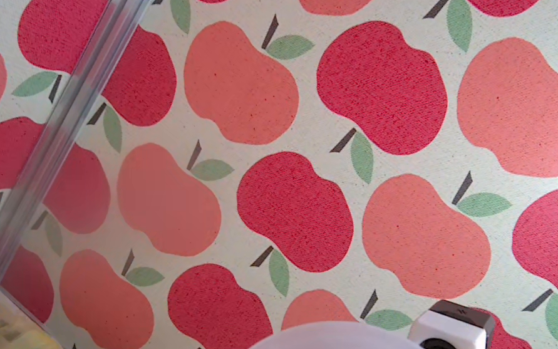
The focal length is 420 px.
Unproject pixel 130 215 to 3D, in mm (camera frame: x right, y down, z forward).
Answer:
(-240, 67, 692)

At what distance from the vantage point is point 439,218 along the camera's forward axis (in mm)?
577

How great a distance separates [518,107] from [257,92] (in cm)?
35.8

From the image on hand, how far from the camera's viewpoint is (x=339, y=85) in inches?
24.14

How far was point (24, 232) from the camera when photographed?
0.738 m

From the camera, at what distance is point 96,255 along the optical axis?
70.8 centimetres

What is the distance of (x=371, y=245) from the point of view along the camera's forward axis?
59.9 cm

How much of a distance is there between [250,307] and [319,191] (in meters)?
0.203

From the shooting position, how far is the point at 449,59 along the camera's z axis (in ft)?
1.891

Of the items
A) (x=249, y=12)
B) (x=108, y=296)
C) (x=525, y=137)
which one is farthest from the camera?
(x=108, y=296)

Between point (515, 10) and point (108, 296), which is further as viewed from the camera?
point (108, 296)

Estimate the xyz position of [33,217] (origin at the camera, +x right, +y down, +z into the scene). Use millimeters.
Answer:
(-416, 73, 733)

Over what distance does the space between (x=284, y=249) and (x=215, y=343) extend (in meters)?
0.187

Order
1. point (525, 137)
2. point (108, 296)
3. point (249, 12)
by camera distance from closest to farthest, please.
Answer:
point (525, 137)
point (249, 12)
point (108, 296)

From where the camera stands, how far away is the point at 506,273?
556mm

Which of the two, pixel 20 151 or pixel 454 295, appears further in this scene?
pixel 20 151

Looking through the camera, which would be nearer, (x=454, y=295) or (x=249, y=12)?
(x=454, y=295)

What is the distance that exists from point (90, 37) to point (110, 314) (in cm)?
41.1

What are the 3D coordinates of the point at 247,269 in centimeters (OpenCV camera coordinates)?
(-4.8, 14.0, 64.4)

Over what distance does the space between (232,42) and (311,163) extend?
0.665 feet

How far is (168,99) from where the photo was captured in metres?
0.678

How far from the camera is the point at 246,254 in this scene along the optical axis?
0.645 m

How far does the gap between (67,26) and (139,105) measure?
0.132m
